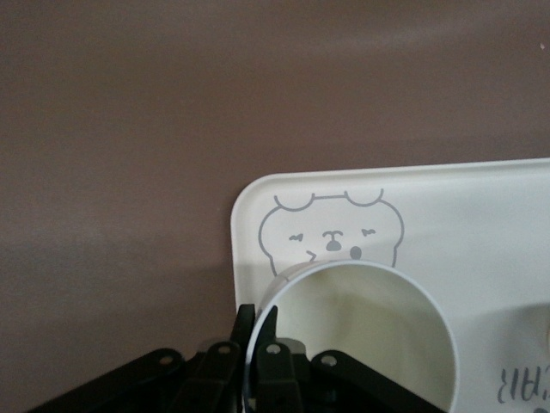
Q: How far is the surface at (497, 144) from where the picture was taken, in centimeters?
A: Roughly 24.7 cm
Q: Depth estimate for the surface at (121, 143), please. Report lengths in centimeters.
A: Roughly 23.5 cm
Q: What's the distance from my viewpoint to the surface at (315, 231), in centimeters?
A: Roughly 23.5 cm
